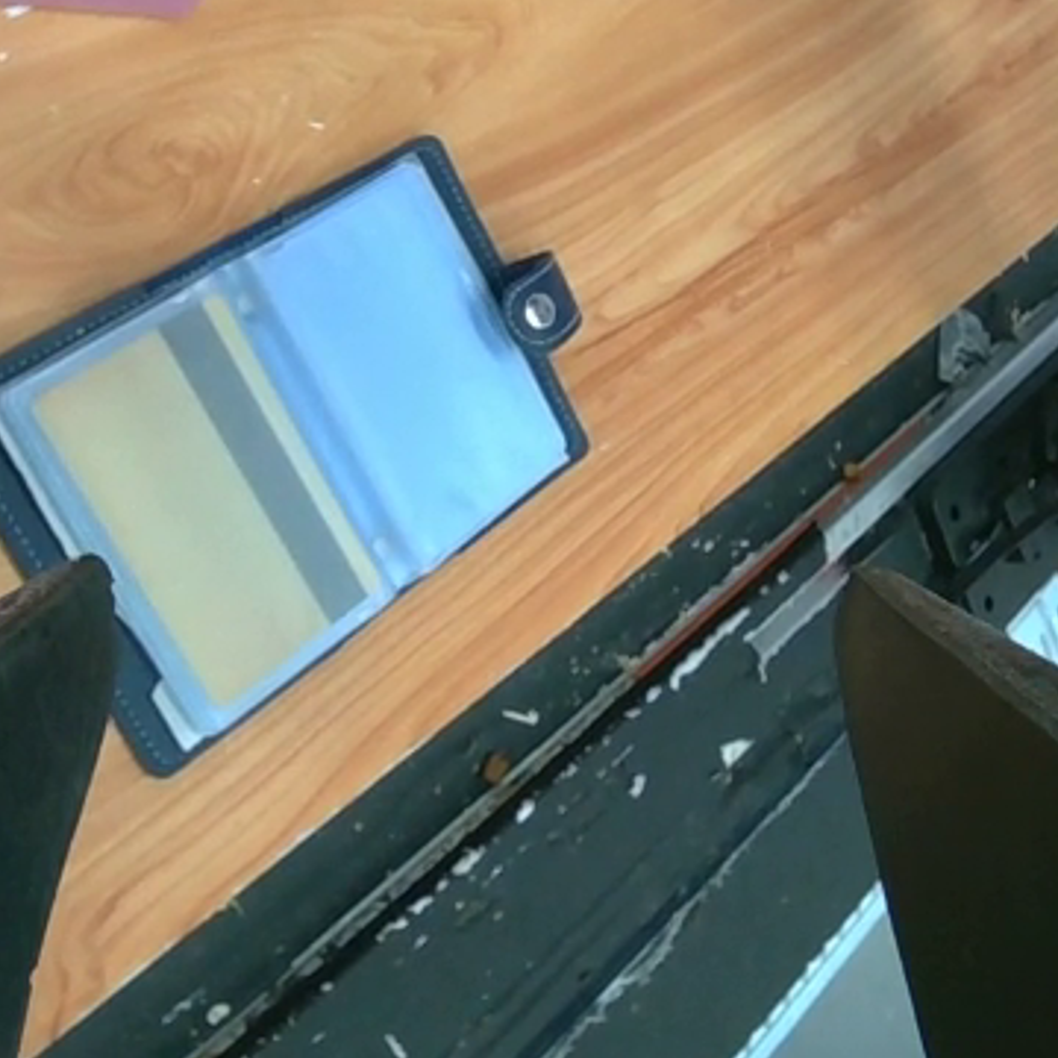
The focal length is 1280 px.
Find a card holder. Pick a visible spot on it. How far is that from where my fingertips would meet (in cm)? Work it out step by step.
Where the fingertips would meet: at (475, 591), depth ≈ 14.9 cm
Card holder: at (286, 421), depth ≈ 31.6 cm
Ahead = object depth - fingertip depth = 31.6 - 14.9 = 16.7 cm
Right of the fingertips ≈ -4.9 cm
Down from the fingertips ≈ -2.2 cm
Straight-line distance = sqrt(ahead^2 + right^2 + down^2) = sqrt(16.7^2 + (-4.9)^2 + (-2.2)^2) = 17.5 cm
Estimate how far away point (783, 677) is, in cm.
43.1
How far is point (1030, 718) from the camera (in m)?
0.098
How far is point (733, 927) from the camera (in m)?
0.404
